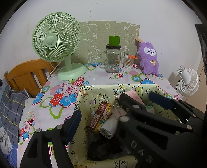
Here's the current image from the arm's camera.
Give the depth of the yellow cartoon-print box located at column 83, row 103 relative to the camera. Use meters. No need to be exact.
0.15 m, roughly.
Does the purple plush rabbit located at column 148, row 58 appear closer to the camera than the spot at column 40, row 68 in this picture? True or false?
True
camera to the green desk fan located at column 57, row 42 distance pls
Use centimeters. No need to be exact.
Maybe 20 cm.
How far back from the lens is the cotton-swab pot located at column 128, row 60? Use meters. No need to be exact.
It's about 0.42 m away.
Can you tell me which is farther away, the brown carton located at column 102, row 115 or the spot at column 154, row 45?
The spot at column 154, row 45 is deeper.
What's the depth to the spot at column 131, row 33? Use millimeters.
The depth is 373 mm.
